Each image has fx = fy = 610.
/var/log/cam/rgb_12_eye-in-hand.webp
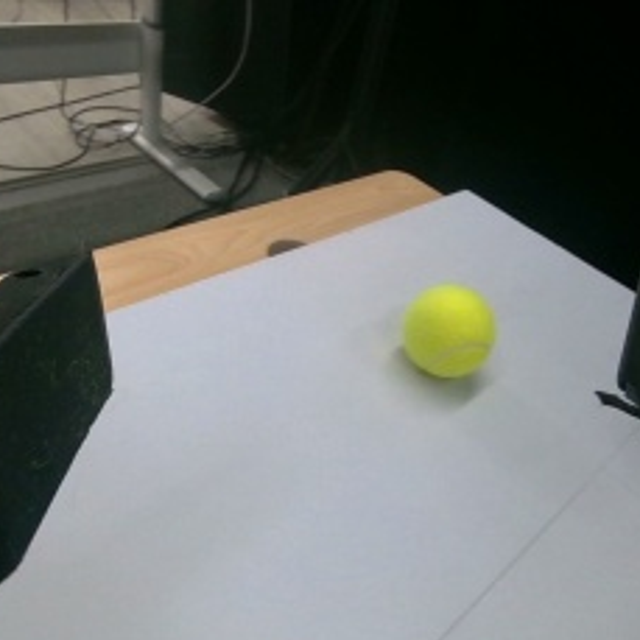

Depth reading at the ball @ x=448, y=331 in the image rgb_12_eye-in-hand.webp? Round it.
Roughly 41 cm.
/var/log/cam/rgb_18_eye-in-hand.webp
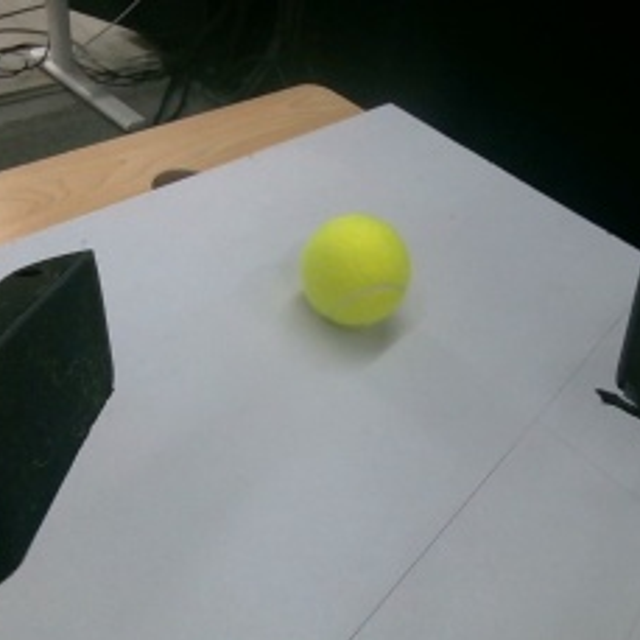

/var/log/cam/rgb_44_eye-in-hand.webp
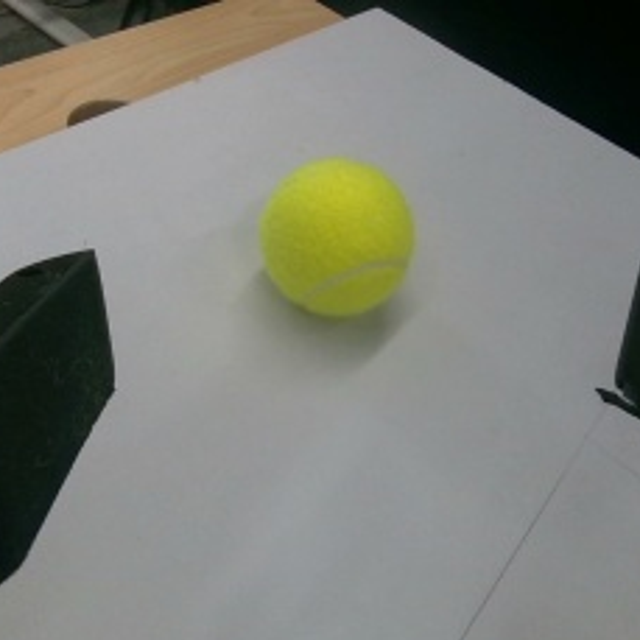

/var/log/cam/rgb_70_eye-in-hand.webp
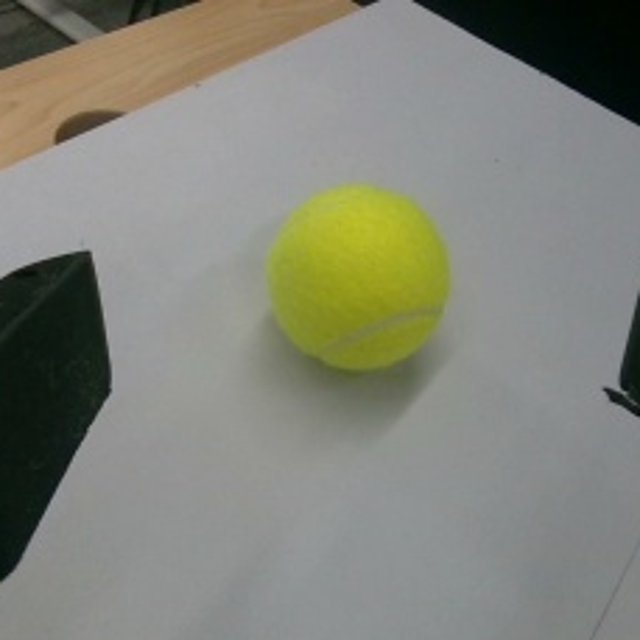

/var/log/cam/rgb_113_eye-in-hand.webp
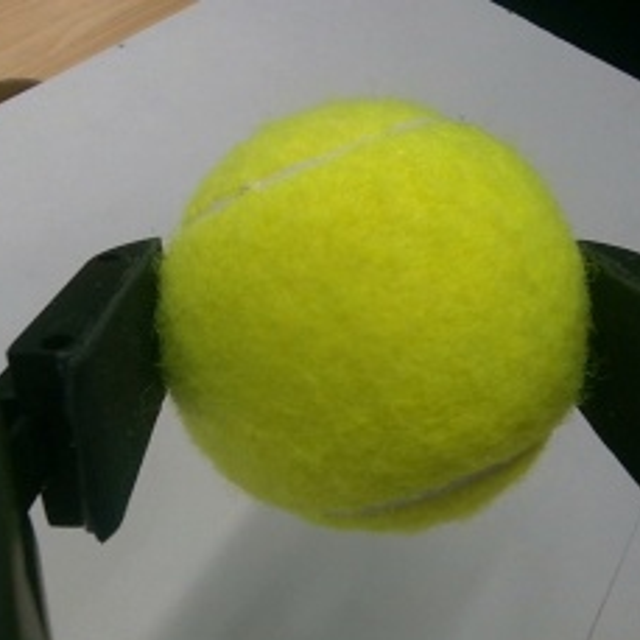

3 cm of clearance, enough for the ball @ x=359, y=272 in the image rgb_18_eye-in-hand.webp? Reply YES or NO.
NO.
